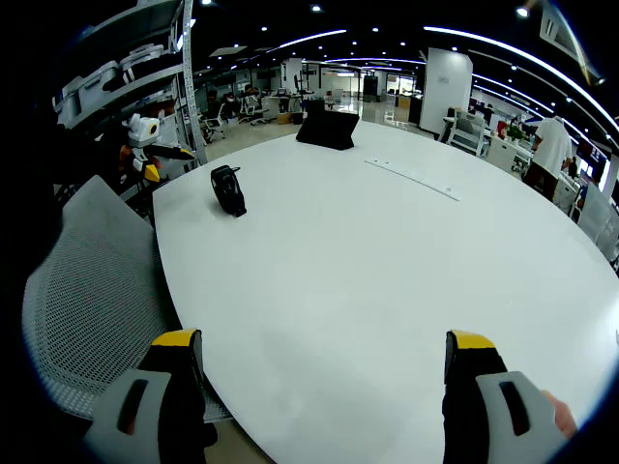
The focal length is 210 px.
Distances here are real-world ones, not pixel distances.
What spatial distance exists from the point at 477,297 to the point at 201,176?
75.1cm

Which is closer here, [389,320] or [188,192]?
[389,320]

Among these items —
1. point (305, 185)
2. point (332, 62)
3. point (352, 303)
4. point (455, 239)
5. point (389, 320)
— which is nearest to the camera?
point (389, 320)

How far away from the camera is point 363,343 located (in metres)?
0.20

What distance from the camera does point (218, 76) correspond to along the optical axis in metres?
4.29

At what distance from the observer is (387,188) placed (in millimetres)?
453

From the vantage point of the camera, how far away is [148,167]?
0.30 meters

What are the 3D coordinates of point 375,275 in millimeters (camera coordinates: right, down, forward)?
(82, 53, 273)

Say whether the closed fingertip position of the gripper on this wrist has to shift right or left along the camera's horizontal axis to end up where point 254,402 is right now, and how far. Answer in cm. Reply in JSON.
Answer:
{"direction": "left", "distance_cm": 6.7}

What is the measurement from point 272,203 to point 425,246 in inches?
12.02

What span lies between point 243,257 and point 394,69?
24.138 feet

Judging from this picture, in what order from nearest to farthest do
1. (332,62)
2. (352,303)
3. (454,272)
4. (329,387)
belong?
1. (329,387)
2. (352,303)
3. (454,272)
4. (332,62)

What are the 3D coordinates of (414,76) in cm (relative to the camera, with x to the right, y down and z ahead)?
(289.5, -475.4, 416.9)

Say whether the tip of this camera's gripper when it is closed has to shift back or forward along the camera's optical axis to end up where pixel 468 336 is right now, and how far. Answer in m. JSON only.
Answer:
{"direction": "back", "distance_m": 0.046}

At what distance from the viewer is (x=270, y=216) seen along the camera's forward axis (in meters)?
0.38

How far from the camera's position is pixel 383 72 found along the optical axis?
4.83 meters

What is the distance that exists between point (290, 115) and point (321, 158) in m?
4.74

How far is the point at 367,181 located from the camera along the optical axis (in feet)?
1.56

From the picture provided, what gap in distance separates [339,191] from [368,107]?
19.931ft

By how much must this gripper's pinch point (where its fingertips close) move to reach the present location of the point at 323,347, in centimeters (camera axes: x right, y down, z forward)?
(0.3, 5.9, 7.6)

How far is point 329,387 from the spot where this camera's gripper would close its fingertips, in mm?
100

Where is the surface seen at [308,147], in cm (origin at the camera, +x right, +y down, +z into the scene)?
(-3.1, -32.1, 68.5)

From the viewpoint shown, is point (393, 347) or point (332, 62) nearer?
point (393, 347)

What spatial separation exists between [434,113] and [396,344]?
596.4 cm

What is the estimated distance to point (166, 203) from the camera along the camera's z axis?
45.9 cm

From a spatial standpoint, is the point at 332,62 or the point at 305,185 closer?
the point at 305,185

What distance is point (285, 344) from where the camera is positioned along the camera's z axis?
0.20m
